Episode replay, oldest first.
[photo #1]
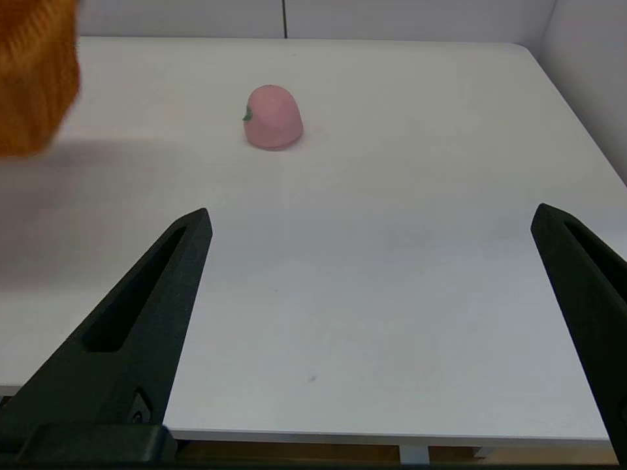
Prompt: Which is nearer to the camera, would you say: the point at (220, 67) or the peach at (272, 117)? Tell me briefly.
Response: Going with the peach at (272, 117).

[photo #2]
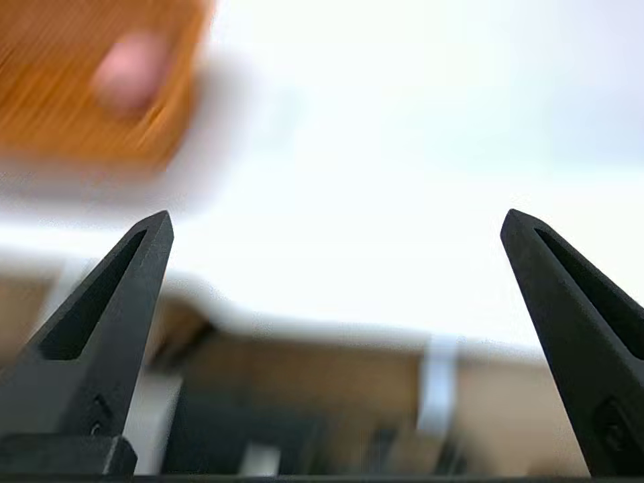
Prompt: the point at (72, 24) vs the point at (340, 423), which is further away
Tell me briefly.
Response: The point at (72, 24) is the more distant one.

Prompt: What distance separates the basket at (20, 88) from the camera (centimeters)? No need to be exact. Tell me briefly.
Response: It's 46 centimetres away.

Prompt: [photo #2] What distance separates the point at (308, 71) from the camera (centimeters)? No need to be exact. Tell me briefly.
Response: It's roughly 48 centimetres from the lens.

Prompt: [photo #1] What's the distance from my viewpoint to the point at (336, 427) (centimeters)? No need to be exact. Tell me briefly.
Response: About 25 centimetres.

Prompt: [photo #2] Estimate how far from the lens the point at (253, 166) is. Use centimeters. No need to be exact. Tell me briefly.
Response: Estimated at 42 centimetres.

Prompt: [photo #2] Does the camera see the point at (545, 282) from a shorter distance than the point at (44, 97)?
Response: Yes.

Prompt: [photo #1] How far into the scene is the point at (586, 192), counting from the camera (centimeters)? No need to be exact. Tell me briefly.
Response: Estimated at 40 centimetres.

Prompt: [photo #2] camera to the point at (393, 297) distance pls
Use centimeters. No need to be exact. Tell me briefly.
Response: Looks like 35 centimetres.

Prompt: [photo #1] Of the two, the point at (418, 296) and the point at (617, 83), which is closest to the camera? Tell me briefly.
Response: The point at (418, 296), I think.

